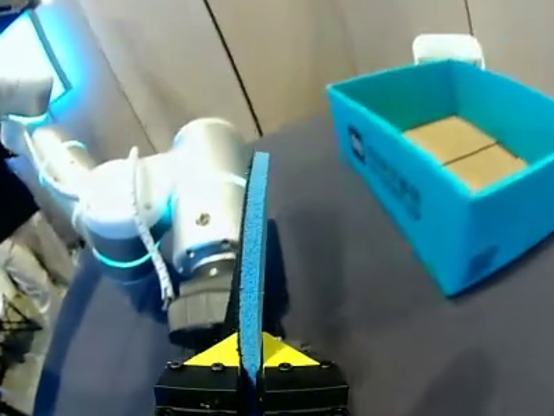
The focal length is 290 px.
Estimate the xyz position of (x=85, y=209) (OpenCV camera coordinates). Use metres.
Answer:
(-0.213, -0.001, 0.278)

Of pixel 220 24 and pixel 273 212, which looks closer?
pixel 273 212

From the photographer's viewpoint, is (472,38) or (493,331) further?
(472,38)

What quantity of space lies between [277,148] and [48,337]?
2.068 m

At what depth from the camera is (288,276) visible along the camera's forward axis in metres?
0.380

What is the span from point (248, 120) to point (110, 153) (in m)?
0.990

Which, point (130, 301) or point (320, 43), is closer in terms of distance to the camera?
point (130, 301)

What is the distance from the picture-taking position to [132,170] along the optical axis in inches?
11.38

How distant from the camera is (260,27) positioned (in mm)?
1256

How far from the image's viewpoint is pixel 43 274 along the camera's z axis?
3.330 feet

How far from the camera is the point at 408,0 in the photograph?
1.235 m

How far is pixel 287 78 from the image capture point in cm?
144.9

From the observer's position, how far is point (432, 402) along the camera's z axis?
201mm

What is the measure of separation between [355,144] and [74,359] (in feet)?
1.917

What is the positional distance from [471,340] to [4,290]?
10.250 feet

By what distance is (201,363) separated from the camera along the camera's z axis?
3.45 inches

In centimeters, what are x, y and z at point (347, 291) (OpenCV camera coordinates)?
(8.5, 9.8, 33.4)
